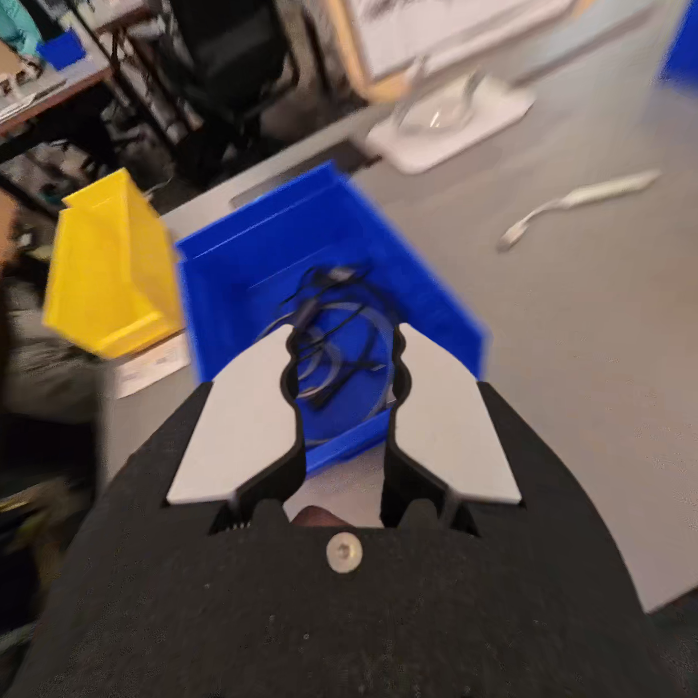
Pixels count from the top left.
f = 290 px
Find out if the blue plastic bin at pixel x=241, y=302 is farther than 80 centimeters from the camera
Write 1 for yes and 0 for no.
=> 0
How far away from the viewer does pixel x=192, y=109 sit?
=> approx. 143.5 centimeters
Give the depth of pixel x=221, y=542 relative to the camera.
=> approx. 5.0 centimeters
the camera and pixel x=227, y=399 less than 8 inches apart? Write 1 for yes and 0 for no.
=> 1
